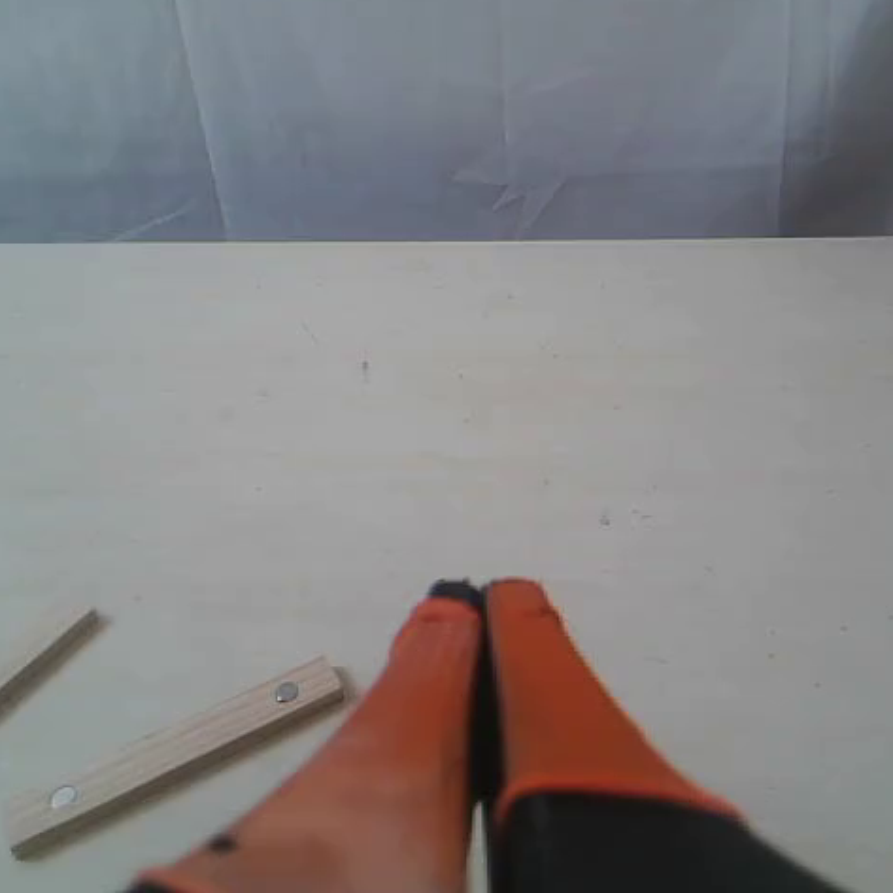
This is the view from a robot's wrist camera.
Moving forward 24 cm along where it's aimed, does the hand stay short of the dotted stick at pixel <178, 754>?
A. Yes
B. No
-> B. No
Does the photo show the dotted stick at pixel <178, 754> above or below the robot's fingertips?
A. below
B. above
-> A. below
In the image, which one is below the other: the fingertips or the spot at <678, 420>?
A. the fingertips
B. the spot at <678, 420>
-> A. the fingertips
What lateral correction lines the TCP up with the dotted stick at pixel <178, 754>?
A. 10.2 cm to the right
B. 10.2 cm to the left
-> B. 10.2 cm to the left
